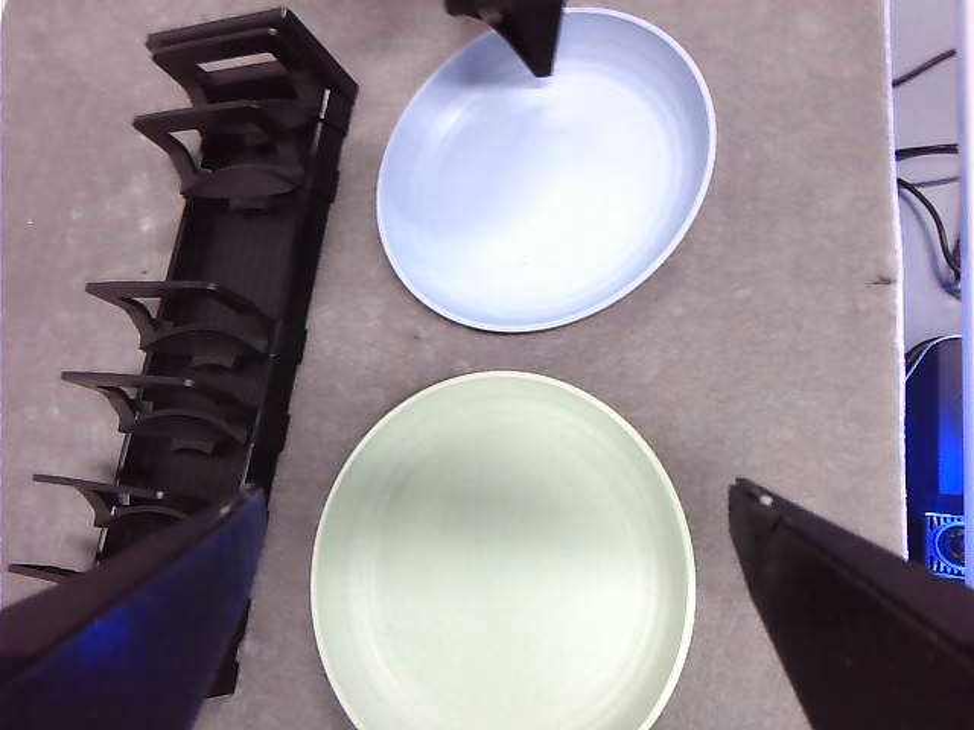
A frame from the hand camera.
Query: What's the remaining forward stroke to the pale green plate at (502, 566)?
1) 19 cm
2) 13 cm
Result: 1
Query: Give the vertical distance between the gripper's pointing direction and the pale green plate in the hand-mounted camera view.
1) down 15 cm
2) up 15 cm
Result: 1
